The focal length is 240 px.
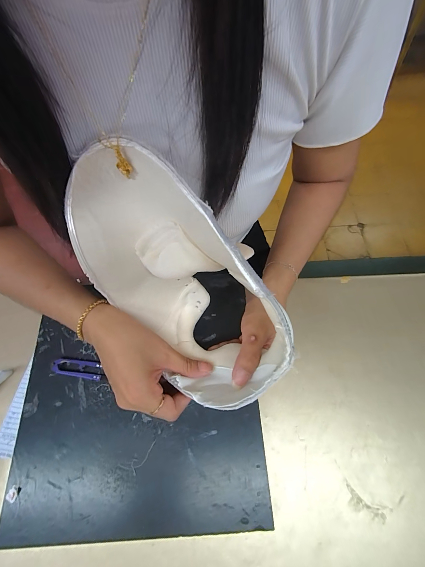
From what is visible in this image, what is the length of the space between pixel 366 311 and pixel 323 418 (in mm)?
165

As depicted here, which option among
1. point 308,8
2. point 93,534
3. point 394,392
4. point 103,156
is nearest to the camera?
point 308,8

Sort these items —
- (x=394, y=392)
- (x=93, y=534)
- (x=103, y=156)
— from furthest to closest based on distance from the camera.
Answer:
(x=394, y=392) → (x=93, y=534) → (x=103, y=156)

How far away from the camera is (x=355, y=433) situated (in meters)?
0.302

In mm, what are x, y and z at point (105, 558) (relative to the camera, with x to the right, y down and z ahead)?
(-120, 308, 269)

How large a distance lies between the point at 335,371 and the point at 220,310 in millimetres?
177

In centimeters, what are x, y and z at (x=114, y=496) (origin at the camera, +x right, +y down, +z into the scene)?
(-11.0, 23.9, 27.0)

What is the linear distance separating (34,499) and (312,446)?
33.0cm

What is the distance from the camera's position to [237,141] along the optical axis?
0.179 metres

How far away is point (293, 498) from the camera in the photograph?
28.0cm

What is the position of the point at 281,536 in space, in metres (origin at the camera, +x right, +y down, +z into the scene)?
(0.076, 0.281, 0.267)

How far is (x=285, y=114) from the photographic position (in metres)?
0.185

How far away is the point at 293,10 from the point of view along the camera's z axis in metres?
0.139

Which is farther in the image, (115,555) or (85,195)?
(115,555)

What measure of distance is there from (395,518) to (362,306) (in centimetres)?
24.8

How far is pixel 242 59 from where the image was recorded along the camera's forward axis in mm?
147

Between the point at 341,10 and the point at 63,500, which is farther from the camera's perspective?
the point at 63,500

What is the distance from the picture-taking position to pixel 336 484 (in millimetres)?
284

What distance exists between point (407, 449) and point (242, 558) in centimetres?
22.9

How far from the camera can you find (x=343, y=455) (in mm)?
294

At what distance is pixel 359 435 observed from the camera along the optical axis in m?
0.301

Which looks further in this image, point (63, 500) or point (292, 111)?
point (63, 500)

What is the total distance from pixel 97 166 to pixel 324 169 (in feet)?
0.832
